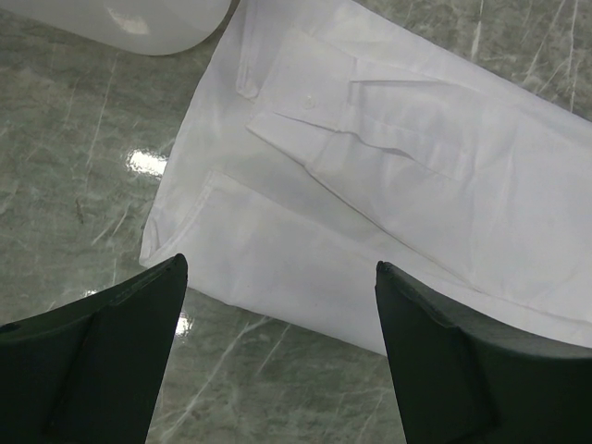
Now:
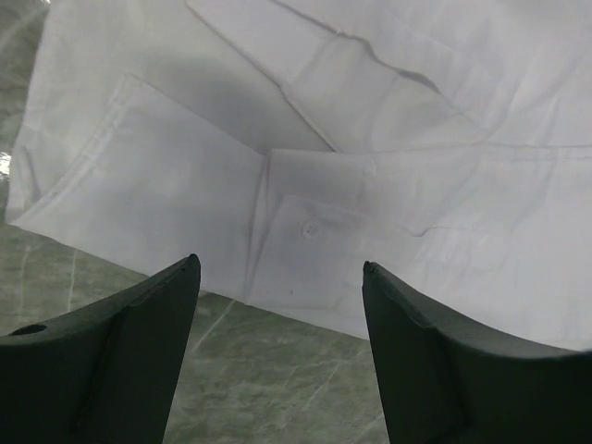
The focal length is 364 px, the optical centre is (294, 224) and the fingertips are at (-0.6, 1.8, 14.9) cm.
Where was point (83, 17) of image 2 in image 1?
[192, 142]
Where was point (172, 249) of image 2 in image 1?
[240, 280]
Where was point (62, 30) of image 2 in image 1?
[180, 150]
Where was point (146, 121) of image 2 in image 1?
[224, 195]
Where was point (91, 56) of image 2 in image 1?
[194, 162]
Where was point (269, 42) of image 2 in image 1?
[294, 140]
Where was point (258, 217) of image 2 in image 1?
[298, 255]
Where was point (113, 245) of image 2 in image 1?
[203, 277]
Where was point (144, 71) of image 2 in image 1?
[223, 167]
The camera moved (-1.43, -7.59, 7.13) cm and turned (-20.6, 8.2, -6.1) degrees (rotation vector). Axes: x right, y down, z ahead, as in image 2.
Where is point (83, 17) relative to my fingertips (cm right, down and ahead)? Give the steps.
Match in image 1: (192, 142)
Lens distortion: small
Without the rotation = (192, 142) rotated by (20.6, -8.2, 6.1) degrees = (128, -42)
Shift in y = -42 − 17 = -59 px
Pixels from centre = -42 − 224 = -266 px
Depth = (focal length × move down − pixels from centre × move ahead) / shift = (364 × (-7.59) − (-266) × 7.13) / (-59) = (-2762.76 − (-1896.58)) / (-59) = -866.18 / (-59) = 14.7 cm
Right of the camera ≈ -8.7 cm
Down from the camera ≈ -8.6 cm
Offset = (right, down, depth) − fingertips = (-8.7, -8.6, 14.7) − (-0.6, 1.8, 14.9) = (-8.1, -10.4, -0.2) cm
Between the fingers? no
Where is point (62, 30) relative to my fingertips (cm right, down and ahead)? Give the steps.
Match in image 1: (180, 150)
Lens distortion: small
Without the rotation = (180, 150) rotated by (20.6, -8.2, 6.1) degrees = (112, -34)
Shift in y = -34 − 30 = -64 px
Pixels from centre = -34 − 224 = -258 px
Depth = (focal length × move down − pixels from centre × move ahead) / shift = (364 × (-7.59) − (-258) × 7.13) / (-64) = (-2762.76 − (-1839.54)) / (-64) = -923.22 / (-64) = 14.4 cm
Right of the camera ≈ -9.3 cm
Down from the camera ≈ -7.8 cm
Offset = (right, down, depth) − fingertips = (-9.3, -7.8, 14.4) − (-0.6, 1.8, 14.9) = (-8.7, -9.6, -0.5) cm
Between the fingers? no
